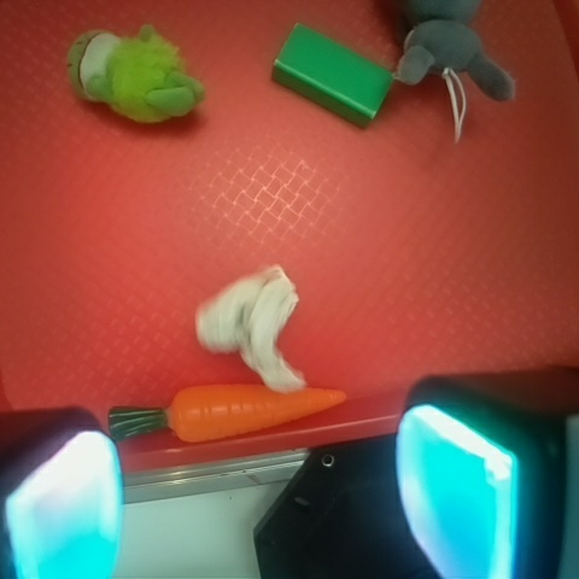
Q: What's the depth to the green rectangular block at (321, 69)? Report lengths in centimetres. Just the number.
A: 20.3
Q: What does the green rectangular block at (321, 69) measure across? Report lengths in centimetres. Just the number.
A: 3.1
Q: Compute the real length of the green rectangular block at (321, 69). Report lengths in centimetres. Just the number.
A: 5.9
